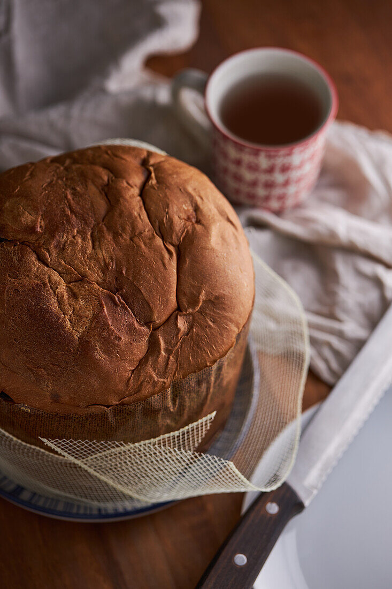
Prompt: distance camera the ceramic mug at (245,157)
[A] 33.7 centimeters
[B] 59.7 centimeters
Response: [B]

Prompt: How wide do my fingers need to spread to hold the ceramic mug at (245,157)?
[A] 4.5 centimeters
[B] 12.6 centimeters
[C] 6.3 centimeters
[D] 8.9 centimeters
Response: [D]

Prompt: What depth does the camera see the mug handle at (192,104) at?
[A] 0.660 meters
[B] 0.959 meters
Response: [A]

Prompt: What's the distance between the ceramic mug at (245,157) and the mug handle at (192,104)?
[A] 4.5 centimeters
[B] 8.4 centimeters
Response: [B]

